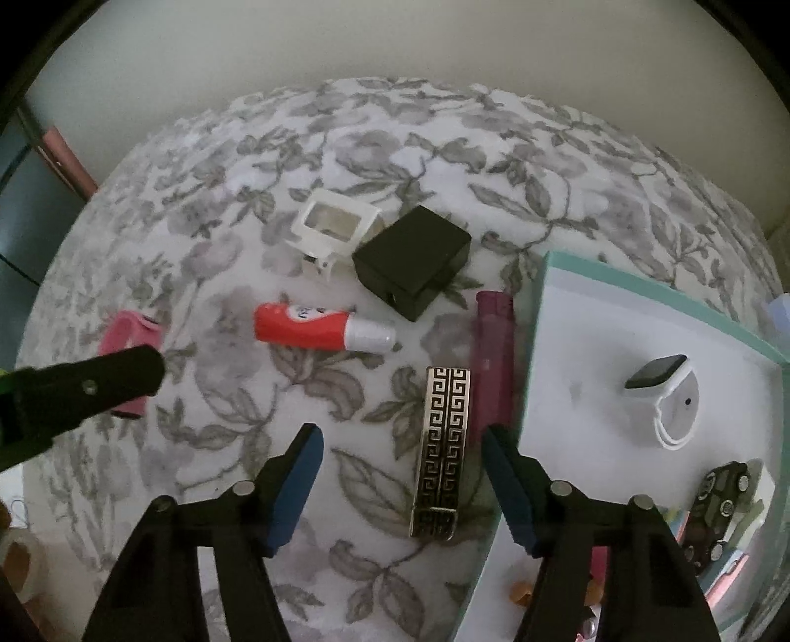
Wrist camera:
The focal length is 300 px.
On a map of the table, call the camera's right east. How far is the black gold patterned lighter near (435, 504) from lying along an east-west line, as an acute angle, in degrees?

83

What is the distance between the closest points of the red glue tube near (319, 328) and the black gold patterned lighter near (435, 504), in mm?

22

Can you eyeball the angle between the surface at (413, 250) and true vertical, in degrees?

85

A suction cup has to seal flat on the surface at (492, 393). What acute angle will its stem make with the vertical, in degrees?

16

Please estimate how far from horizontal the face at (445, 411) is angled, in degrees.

1

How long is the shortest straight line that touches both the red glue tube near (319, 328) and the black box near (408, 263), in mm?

10

